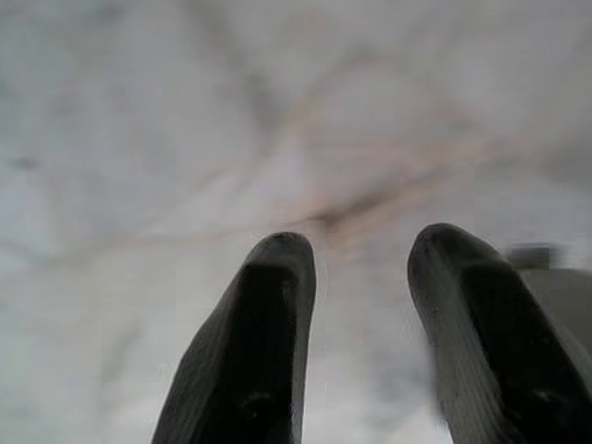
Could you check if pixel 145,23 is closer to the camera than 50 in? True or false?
True
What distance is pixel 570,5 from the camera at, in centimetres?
Around 74.7 cm.
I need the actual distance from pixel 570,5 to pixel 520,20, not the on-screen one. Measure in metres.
Just about 0.089 m.
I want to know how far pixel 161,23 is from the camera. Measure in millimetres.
818 mm or so.
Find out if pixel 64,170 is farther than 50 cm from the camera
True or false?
True
